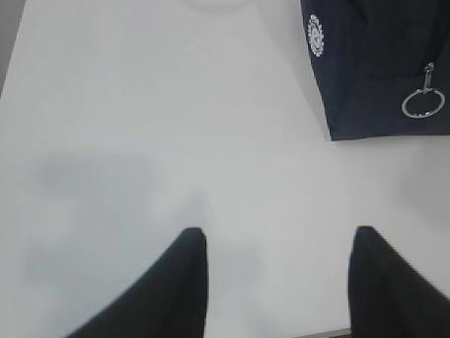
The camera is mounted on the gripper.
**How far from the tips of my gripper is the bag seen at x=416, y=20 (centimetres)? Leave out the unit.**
23.0

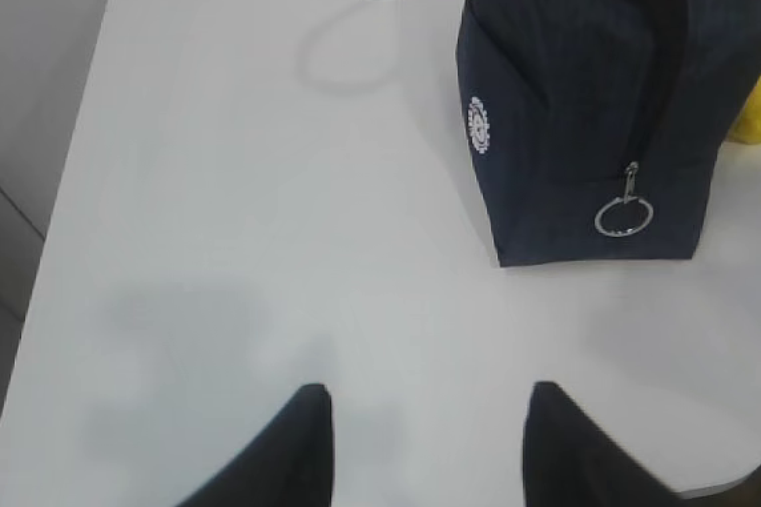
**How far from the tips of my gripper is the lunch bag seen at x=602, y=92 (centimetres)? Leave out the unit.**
22.8

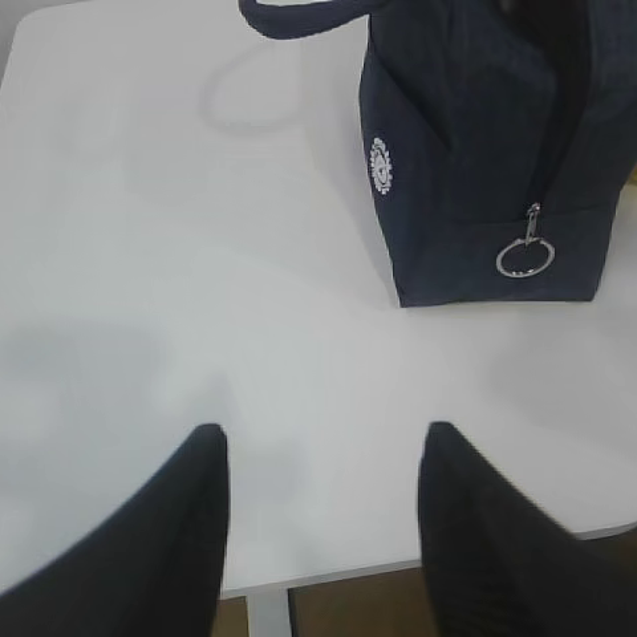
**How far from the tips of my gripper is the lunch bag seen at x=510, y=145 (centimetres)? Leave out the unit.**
23.1

